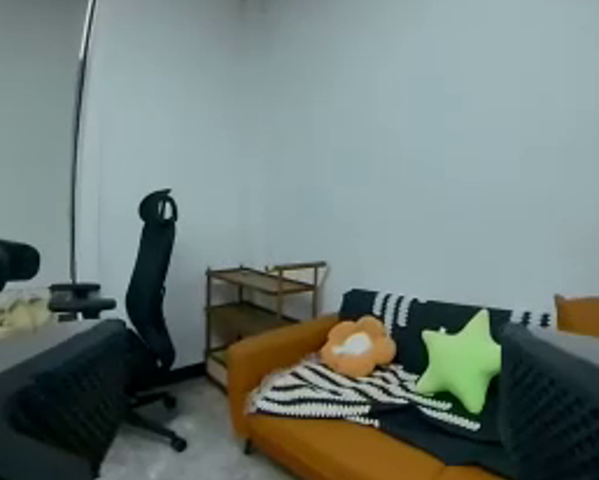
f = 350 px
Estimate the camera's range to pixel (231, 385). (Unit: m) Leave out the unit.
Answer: 1.4
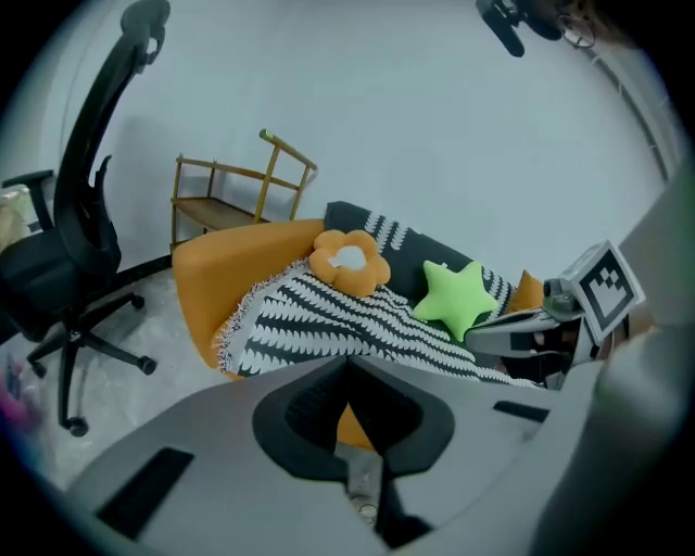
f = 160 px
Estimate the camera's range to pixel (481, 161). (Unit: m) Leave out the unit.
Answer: 0.5
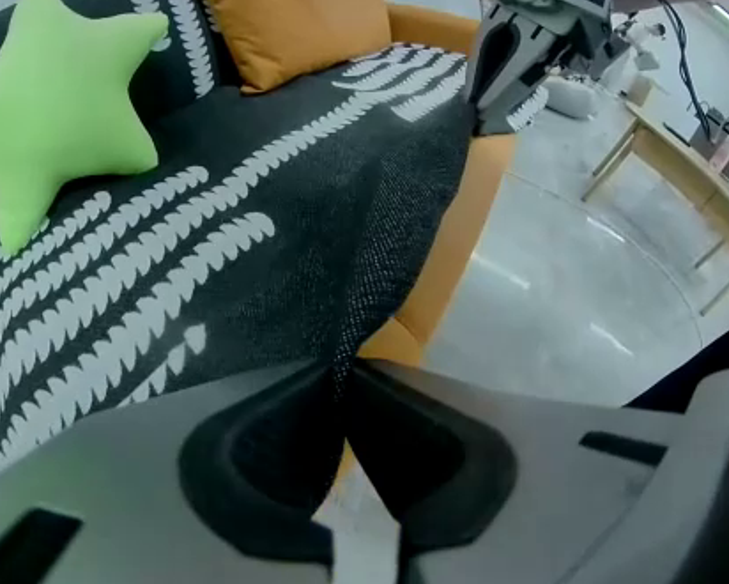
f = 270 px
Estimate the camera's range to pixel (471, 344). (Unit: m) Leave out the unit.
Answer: 0.7
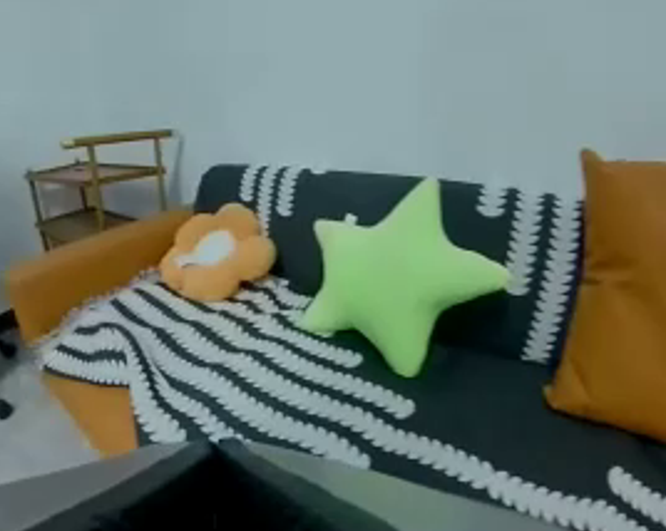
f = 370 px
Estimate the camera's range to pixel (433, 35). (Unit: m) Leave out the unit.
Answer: 0.7
